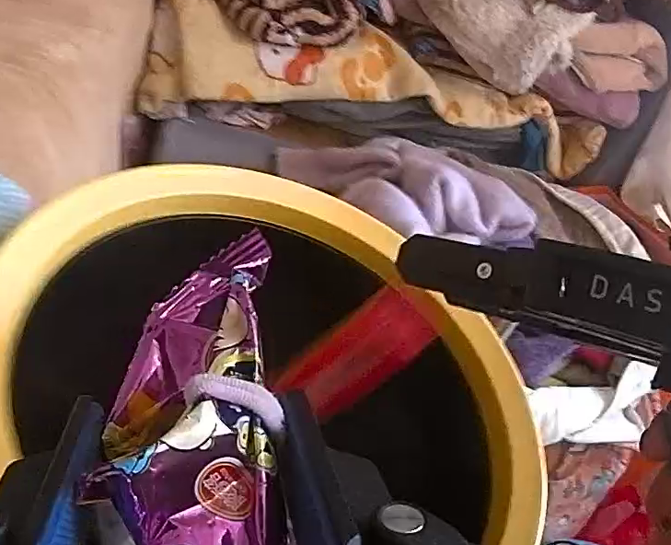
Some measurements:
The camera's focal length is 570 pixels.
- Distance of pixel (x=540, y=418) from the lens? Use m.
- Approximately 0.51 m
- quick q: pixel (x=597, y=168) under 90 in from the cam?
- Yes
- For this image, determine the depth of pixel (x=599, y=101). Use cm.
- Approximately 84 cm
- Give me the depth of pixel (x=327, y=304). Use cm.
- Approximately 34 cm
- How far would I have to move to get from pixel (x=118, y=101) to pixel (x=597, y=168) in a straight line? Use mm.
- Approximately 805 mm
